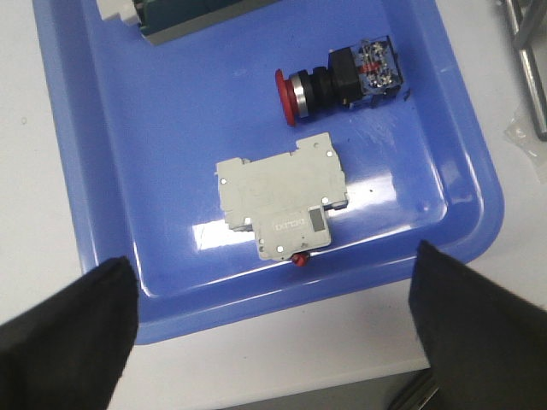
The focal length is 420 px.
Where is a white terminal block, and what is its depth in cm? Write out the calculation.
Pixel: (278, 196)
Opposite edges: (225, 219), (345, 185)
Span in the image = √((345 - 225)² + (219 - 185)²) = 125 px
Actual span ≈ 7.6 cm
Distance = focal length · actual span / span in the image = 420 · 7.6 / 125 = 25.5 cm
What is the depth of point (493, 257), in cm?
26.5
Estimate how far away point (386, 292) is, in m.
0.272
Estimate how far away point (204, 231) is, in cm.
29.6
